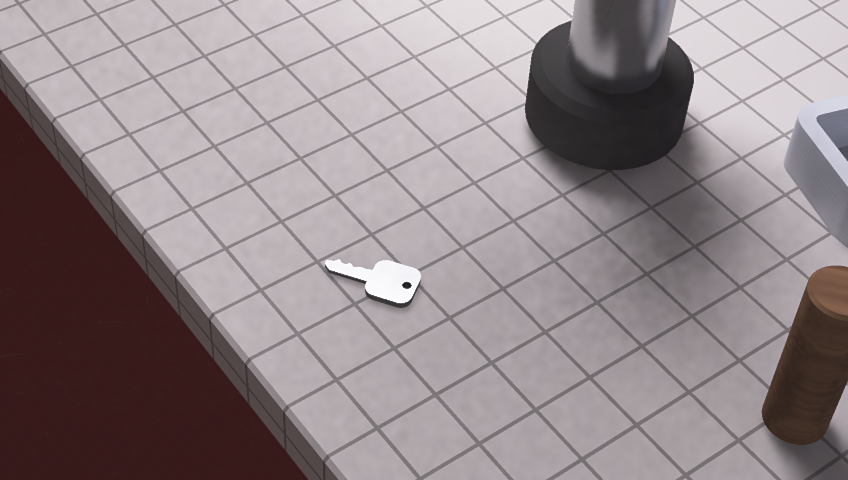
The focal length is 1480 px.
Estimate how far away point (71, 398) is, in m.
1.640
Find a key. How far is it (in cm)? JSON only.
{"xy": [382, 280], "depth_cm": 60.0}
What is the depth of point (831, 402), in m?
0.539
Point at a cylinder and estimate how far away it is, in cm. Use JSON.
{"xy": [811, 362], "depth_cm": 52.3}
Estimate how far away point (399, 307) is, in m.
0.595
